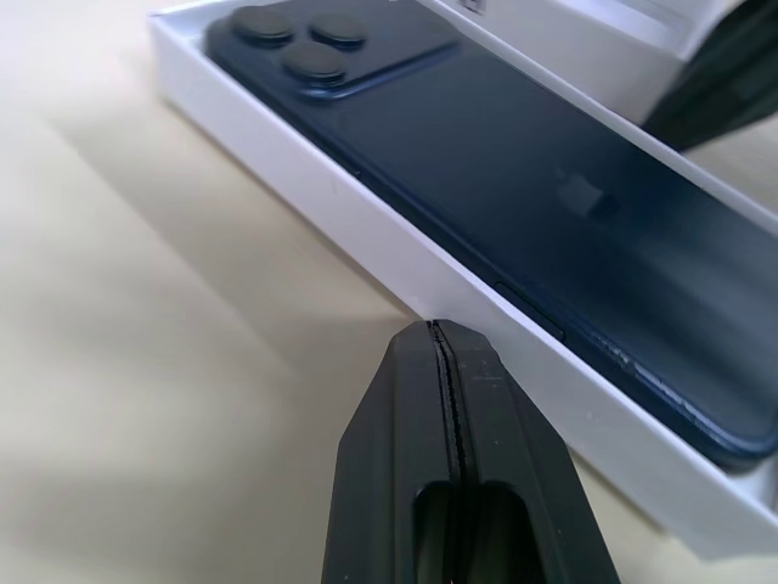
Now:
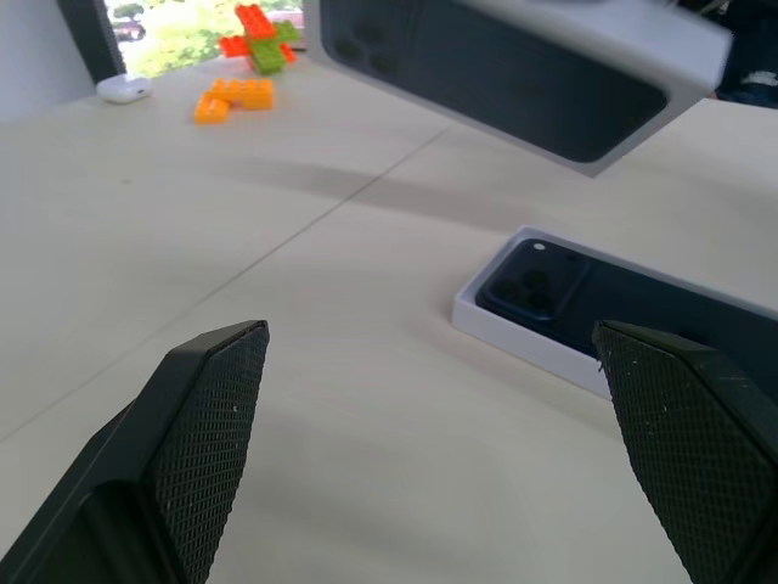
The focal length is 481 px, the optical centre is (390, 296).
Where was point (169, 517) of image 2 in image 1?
on the gripper
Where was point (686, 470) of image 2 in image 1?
on the gripper
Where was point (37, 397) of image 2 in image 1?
out of view
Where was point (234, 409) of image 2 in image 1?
on the gripper
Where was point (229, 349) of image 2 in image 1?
on the gripper
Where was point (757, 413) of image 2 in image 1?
on the gripper
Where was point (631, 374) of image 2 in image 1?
on the gripper
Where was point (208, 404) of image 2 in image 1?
on the gripper
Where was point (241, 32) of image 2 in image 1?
out of view
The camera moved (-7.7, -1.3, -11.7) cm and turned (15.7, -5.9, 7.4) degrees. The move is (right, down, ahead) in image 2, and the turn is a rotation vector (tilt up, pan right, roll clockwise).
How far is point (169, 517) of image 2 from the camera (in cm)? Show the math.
In image 1: it moves with the camera, so can't triangulate
Estimated depth ≈ 6.0 cm
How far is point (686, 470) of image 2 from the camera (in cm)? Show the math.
In image 1: it moves with the camera, so can't triangulate
Estimated depth ≈ 7.1 cm
